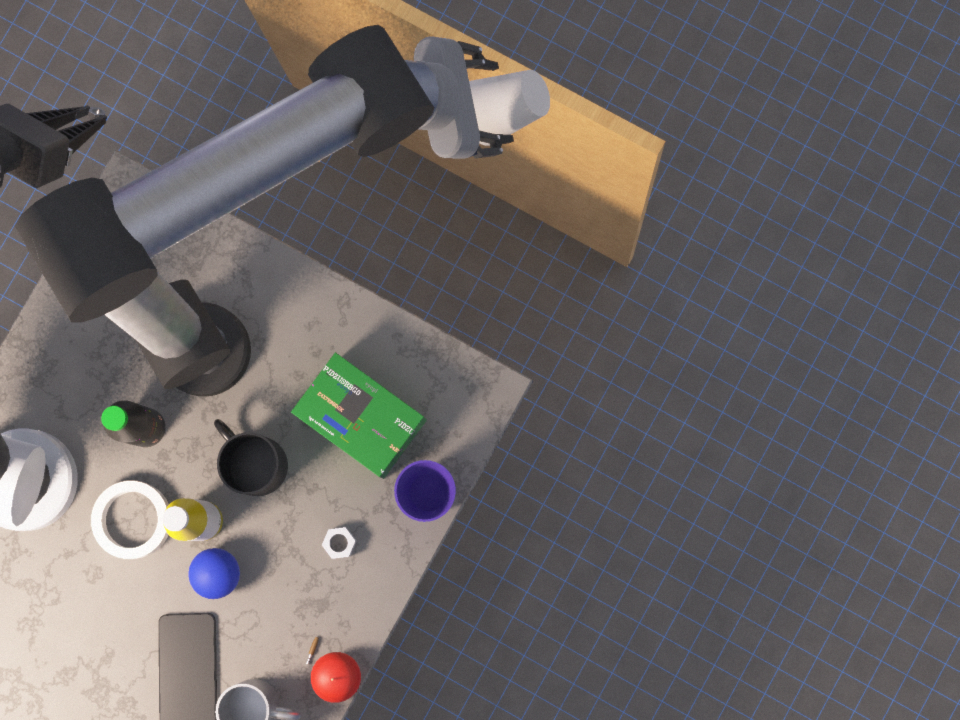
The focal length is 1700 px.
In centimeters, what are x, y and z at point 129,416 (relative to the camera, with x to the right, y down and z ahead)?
(-44.1, 7.1, 213.5)

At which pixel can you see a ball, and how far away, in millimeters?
[214, 573], 2191 millimeters

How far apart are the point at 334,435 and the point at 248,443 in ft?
0.445

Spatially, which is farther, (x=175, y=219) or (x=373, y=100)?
(x=373, y=100)

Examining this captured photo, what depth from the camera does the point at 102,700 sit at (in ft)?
7.365

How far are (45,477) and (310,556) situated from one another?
36.2 cm

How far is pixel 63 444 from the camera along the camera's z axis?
89.61 inches

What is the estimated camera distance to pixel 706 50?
2987 mm

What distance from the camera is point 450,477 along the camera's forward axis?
2.182 m

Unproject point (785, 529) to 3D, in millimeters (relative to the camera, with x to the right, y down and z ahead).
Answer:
(520, 289, 2890)

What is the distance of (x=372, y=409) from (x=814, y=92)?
1178 millimetres

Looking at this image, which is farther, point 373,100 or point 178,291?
point 178,291

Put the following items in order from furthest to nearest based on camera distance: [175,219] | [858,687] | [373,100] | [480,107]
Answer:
[858,687], [480,107], [373,100], [175,219]

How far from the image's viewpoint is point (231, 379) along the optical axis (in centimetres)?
225.1

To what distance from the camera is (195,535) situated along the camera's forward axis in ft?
7.025

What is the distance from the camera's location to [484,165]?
2.764m

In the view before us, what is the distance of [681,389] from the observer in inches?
115.11

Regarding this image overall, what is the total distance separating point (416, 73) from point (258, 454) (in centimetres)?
67.2
